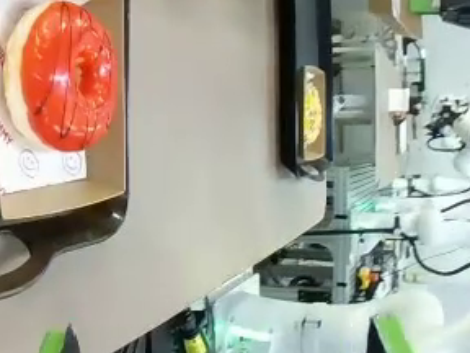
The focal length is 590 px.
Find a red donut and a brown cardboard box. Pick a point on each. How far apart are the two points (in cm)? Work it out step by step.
Red donut: pixel (61, 58), depth ≈ 33.1 cm
Brown cardboard box: pixel (103, 183), depth ≈ 40.5 cm
Gap across the image ≈ 7.7 cm
Depth gap = 40.5 − 33.1 = 7.4 cm
Straight-line distance = √(gap across the image² + depth gap²) = √(7.7² + 7.4²) = 10.7 cm
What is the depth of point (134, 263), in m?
0.490
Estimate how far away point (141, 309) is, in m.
0.502
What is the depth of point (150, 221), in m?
0.517
